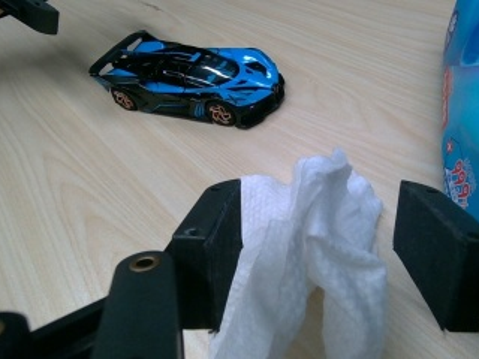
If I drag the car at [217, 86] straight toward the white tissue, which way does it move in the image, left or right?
right
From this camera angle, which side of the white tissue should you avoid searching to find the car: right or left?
right
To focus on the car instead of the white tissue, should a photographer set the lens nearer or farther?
farther
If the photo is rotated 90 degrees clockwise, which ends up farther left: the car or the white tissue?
the white tissue
